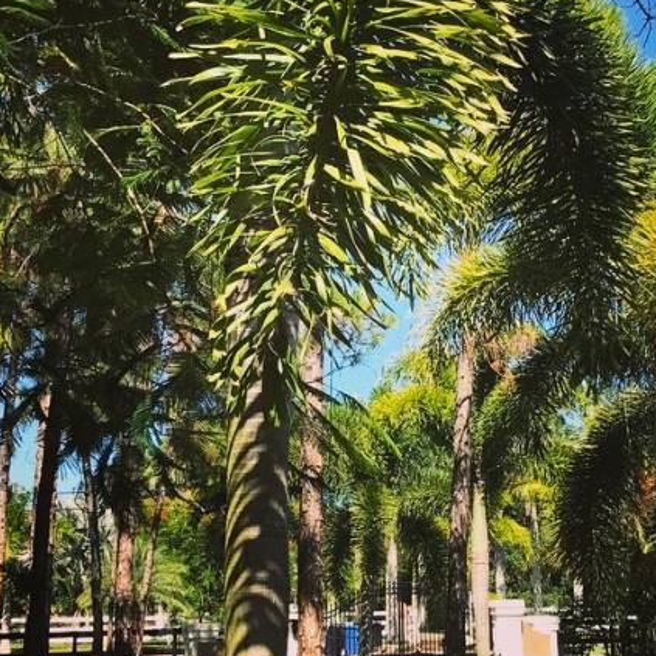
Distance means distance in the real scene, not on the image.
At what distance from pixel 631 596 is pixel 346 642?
13.1m

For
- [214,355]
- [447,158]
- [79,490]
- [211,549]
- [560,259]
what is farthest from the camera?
[211,549]

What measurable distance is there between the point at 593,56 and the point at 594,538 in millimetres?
8752

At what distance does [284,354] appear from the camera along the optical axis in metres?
3.64

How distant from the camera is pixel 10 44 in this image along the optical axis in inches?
249

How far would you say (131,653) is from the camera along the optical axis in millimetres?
28026

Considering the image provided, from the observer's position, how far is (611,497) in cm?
1408

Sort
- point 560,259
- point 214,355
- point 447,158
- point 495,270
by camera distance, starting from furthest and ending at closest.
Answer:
1. point 495,270
2. point 560,259
3. point 214,355
4. point 447,158

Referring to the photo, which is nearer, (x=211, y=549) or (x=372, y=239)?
(x=372, y=239)

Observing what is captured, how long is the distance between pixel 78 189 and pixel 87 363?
192 cm

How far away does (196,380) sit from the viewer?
10616 millimetres

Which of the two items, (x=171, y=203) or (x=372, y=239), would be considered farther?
(x=171, y=203)

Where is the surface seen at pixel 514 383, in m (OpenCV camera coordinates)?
(2.27, 0.68, 14.13)

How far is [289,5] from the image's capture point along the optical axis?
332 centimetres

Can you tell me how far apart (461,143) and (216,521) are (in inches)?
811

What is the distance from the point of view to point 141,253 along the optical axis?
8.10 m

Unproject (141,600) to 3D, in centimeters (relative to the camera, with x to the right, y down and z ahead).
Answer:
(-475, 695, 3067)

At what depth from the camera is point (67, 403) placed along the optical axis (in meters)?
11.2

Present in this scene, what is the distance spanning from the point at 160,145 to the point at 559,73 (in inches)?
85.1

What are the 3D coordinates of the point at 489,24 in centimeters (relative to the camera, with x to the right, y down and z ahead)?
(48, -90, 337)

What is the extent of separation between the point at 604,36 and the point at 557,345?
6.06 m

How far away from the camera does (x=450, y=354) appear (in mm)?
14680

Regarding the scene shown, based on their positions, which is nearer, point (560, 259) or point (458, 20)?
point (458, 20)
